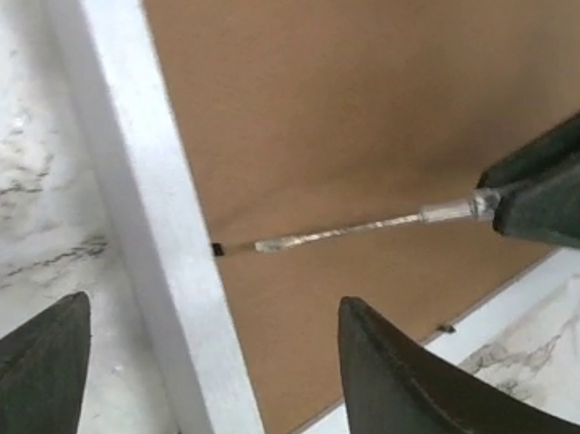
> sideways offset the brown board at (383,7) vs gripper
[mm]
61 mm to the right
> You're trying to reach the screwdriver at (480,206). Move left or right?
right
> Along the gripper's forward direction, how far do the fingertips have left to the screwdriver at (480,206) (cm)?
4.7 cm
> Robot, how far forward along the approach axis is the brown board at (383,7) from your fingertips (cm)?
13.8 cm
